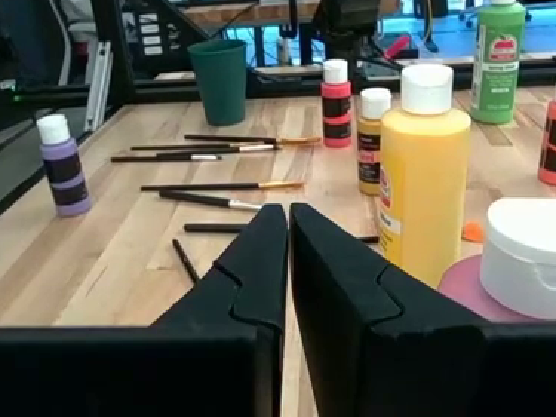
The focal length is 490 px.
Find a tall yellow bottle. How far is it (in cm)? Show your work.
Location: (424, 128)
Edges: (381, 173), (466, 178)
Apparent span = √((466 − 381)² + (178 − 173)²) = 85 px
Real span ≈ 4.6 cm
Depth = focal length × real span ÷ apparent span = 490 × 4.6 ÷ 85 = 26.5 cm
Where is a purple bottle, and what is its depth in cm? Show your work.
Location: (60, 147)
Edges: (50, 116), (76, 214)
Apparent span = √((76 − 50)² + (214 − 116)²) = 101 px
Real span ≈ 10.1 cm
Depth = focal length × real span ÷ apparent span = 490 × 10.1 ÷ 101 = 49.0 cm
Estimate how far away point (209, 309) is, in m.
0.062
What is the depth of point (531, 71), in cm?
71.5
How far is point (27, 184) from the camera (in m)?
0.562
